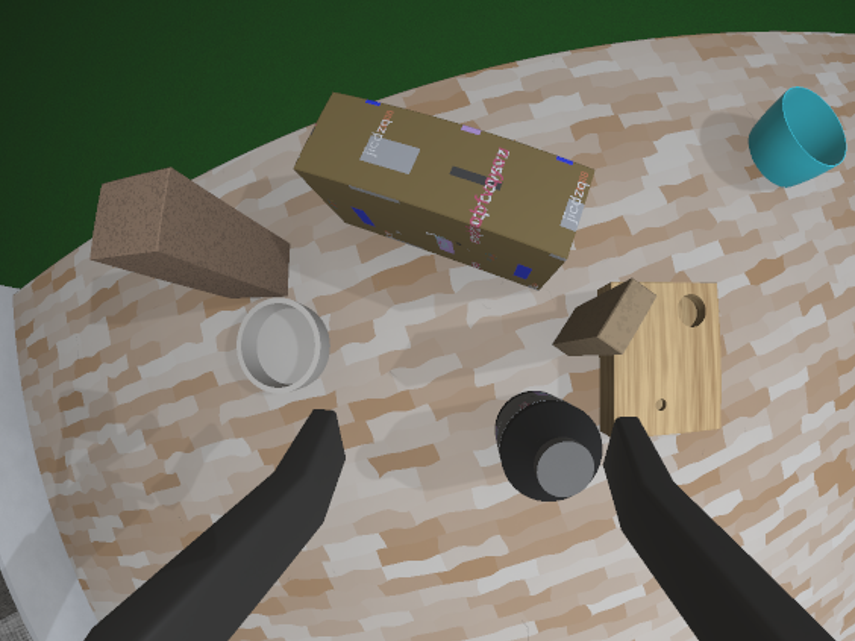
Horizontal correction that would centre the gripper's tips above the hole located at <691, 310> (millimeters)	175 mm
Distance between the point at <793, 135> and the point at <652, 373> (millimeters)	251 mm
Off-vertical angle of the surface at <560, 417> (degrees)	35°
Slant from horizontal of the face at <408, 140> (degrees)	0°
